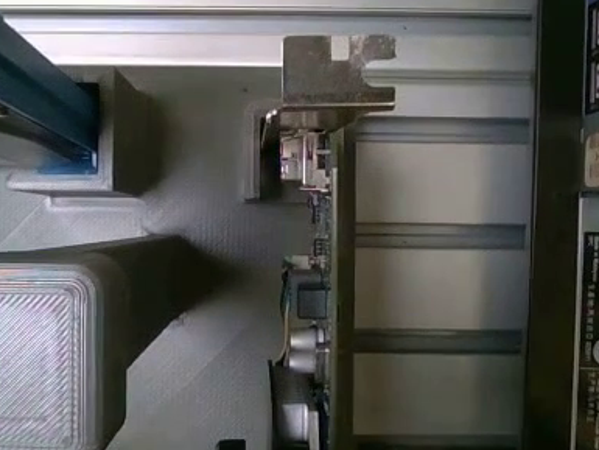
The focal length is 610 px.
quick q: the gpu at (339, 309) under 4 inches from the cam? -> No
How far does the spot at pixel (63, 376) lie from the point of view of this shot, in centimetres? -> 8.0 centimetres
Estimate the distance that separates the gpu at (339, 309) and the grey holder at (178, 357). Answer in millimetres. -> 94 millimetres
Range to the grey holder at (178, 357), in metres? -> 0.221 metres
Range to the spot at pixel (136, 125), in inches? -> 8.0 inches
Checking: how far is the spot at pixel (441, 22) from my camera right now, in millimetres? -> 231 millimetres
